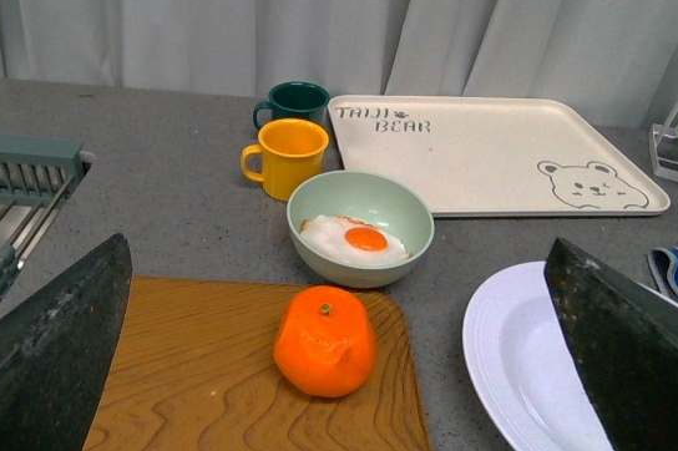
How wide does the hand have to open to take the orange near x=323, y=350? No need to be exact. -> 7 centimetres.
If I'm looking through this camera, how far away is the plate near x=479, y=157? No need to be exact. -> 65 centimetres.
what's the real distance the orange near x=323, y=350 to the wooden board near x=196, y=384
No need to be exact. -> 10 centimetres.
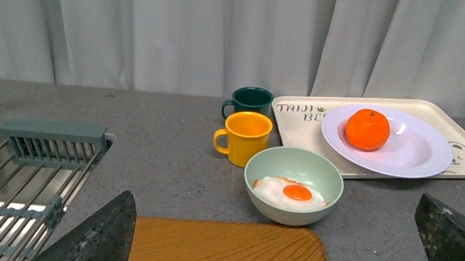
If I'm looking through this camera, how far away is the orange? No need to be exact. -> 58 centimetres.
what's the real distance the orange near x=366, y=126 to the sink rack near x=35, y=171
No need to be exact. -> 61 centimetres.
